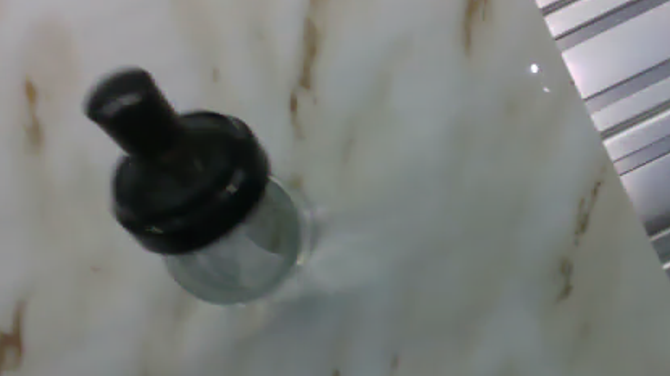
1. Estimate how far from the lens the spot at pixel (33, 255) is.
397 millimetres
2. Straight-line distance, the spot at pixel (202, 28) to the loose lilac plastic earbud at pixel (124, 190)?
not in frame
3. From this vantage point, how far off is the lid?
270 millimetres
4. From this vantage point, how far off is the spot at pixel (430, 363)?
402 millimetres
